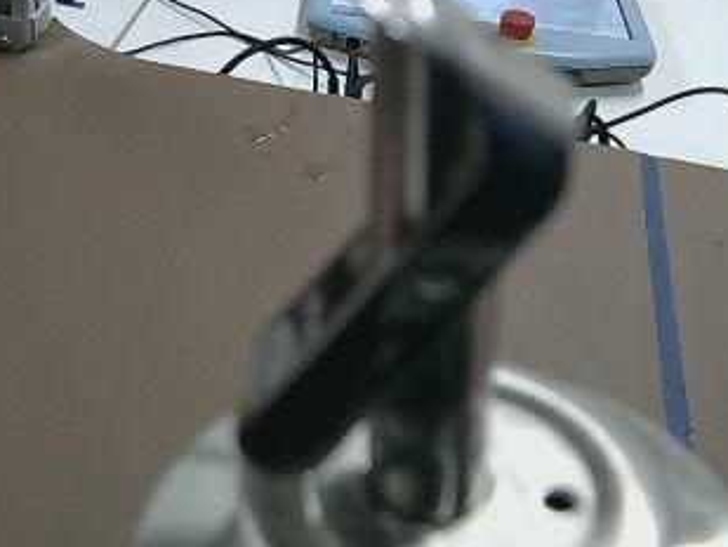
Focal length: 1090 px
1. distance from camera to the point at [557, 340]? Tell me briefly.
Maybe 514 millimeters.
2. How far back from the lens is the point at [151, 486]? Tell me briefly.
Approximately 415 millimeters.
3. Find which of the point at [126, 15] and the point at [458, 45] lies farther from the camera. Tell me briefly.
That would be the point at [126, 15].
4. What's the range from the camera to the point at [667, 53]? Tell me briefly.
991 millimeters.
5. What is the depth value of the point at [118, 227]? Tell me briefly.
Roughly 531 millimeters from the viewpoint.
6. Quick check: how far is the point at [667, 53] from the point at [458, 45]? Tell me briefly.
Just about 907 millimeters.
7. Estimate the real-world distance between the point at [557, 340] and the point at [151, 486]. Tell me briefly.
Around 203 millimeters, point to point.
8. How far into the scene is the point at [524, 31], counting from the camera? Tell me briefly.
Estimated at 890 millimeters.
